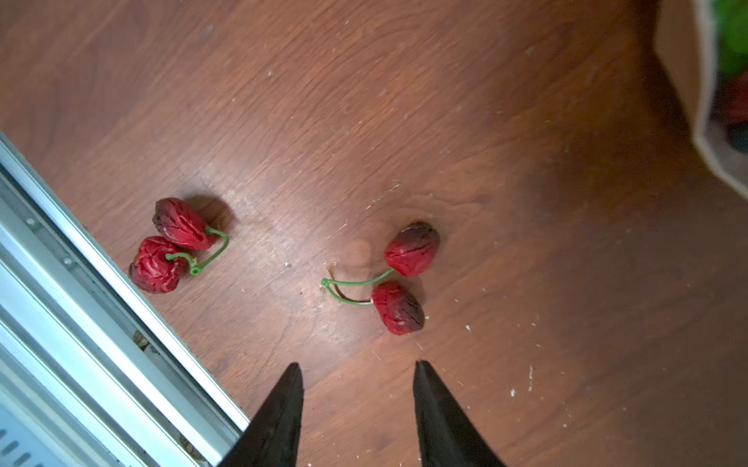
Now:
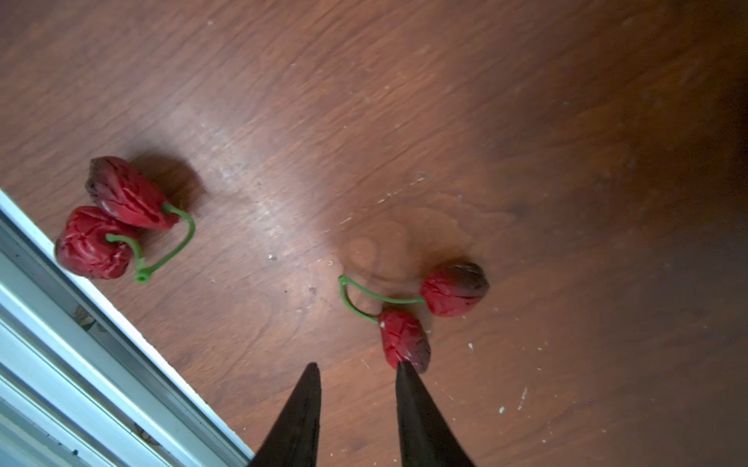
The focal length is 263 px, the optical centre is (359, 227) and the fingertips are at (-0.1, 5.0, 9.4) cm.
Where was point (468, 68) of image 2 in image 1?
[417, 100]
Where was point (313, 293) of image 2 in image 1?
[323, 292]
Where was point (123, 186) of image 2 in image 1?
[179, 214]
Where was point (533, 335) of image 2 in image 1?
[524, 311]
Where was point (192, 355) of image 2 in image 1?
[227, 361]
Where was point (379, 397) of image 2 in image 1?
[393, 388]
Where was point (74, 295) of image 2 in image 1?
[134, 322]
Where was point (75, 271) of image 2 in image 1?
[143, 285]
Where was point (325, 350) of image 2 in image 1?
[339, 345]
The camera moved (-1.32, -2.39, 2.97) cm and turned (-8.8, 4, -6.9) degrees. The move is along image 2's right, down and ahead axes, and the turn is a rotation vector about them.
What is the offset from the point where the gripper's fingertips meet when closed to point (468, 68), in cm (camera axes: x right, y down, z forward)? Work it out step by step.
Same point in image 1: (417, 100)
Lens distortion: small
Corrected for the turn = (417, 100) rotated by (8.8, -4, 6.9) degrees = (421, 56)
Parallax in x = 421 - 468 = -47 px
Pixels from centre = 421 - 359 = 62 px
Depth = (focal length * move right - pixels from centre * move ahead) / parallax = (263 * (-1.32) - 62 * 2.97) / (-47) = (-347.16 - 184.14) / (-47) = -531.3 / (-47) = 11.3 cm
Right of the camera: about 4.7 cm
Down from the camera: about -6.4 cm
From the fingertips = (right, down, depth) - fingertips = (4.7, -6.4, 11.3) - (-0.1, 5.0, 9.4) = (4.8, -11.4, 1.9) cm
If I closed now, would that point be between the fingertips? no
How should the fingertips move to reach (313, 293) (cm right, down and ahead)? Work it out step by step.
Same point in image 1: (323, 292)
Lens distortion: small
Corrected for the turn = (323, 292) rotated by (8.8, -4, 6.9) degrees = (300, 245)
Parallax in y = 245 - 293 = -48 px
Pixels from centre = 245 - 227 = 18 px
Depth = (focal length * move down - pixels from centre * move ahead) / parallax = (263 * (-2.39) - 18 * 2.97) / (-48) = (-628.57 - 53.46) / (-48) = -682.03 / (-48) = 14.2 cm
Right of the camera: about -2.5 cm
Down from the camera: about 3.3 cm
From the fingertips = (right, down, depth) - fingertips = (-2.5, 3.3, 14.2) - (-0.1, 5.0, 9.4) = (-2.4, -1.7, 4.8) cm
If I closed now, would that point be between the fingertips? no
